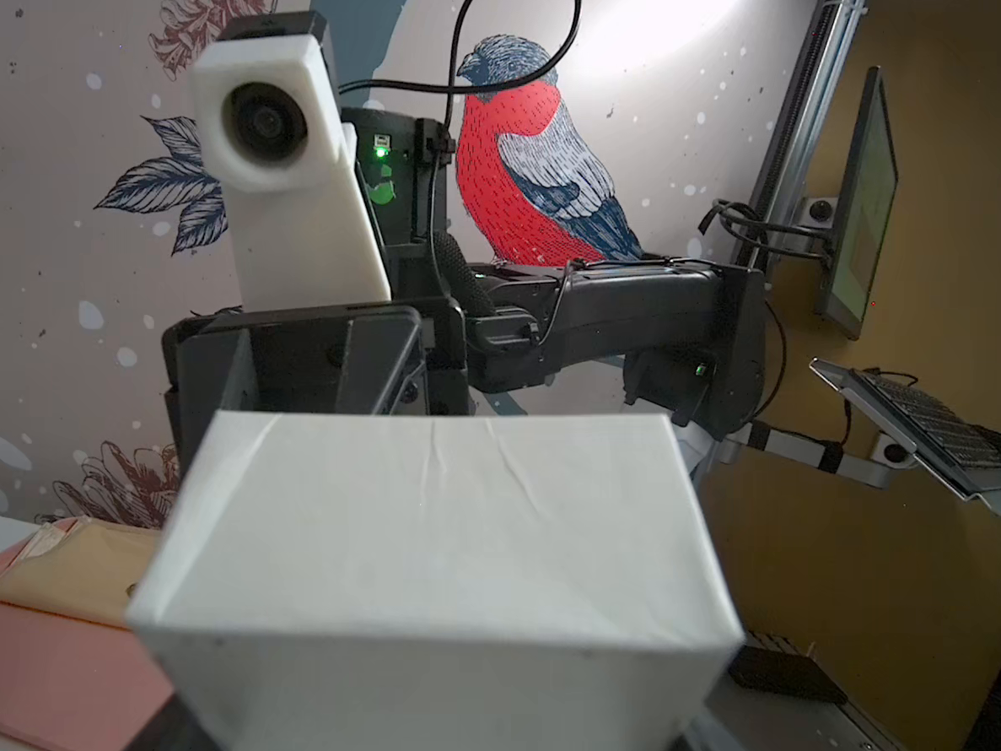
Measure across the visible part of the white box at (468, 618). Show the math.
Physical size ≈ 7.1 cm
Edge pixels: (127, 617), (737, 620)
Size in the image = √((737 - 127)² + (620 - 617)²) = 610 px
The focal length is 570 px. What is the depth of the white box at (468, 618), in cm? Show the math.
Depth = focal length × physical size / size in the image = 570 × 7.1 / 610 = 6.6 cm
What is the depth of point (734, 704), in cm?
69.2
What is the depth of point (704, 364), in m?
0.434
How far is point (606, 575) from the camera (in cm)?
6.8
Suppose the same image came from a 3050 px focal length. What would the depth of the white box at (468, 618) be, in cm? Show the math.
Depth = focal length × physical size / size in the image = 3050 × 7.1 / 610 = 35.5 cm
